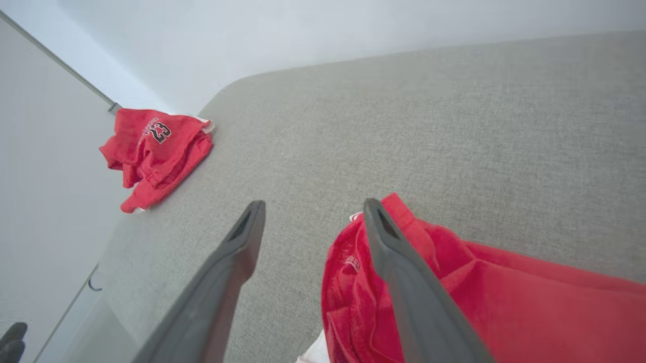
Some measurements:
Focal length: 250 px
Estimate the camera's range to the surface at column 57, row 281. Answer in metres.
0.818 metres
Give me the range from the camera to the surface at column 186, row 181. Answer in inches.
14.9 inches
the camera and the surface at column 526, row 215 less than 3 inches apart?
Nope
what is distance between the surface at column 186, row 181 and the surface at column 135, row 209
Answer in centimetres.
9.4 centimetres
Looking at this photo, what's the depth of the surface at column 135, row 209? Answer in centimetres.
37.8 centimetres
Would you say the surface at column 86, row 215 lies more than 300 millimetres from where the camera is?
Yep
